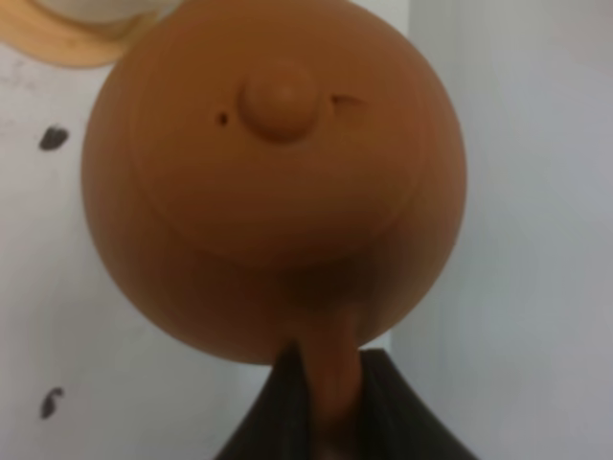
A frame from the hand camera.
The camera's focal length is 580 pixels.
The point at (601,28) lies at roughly 29cm from the camera.
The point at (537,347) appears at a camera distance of 31cm.
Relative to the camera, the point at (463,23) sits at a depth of 33cm.
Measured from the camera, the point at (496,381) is 33cm away.
